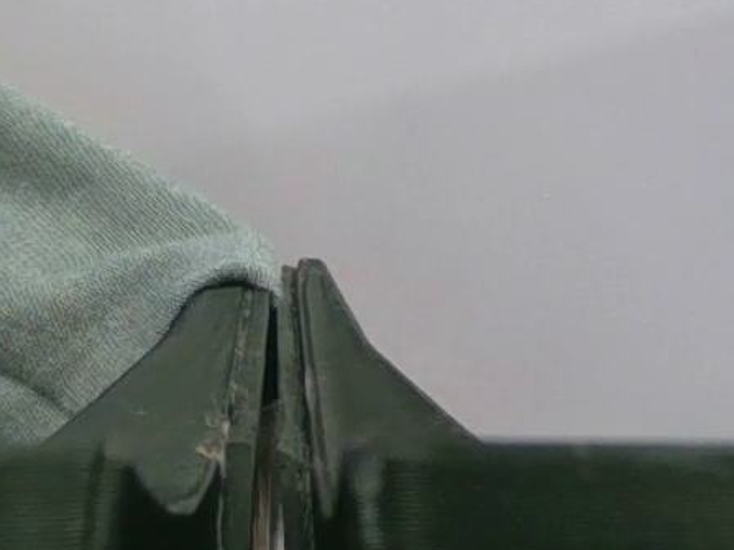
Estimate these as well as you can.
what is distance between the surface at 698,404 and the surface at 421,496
800 mm
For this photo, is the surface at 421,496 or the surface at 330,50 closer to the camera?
the surface at 421,496
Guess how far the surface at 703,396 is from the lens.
793 mm
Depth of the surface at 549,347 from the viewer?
802 mm
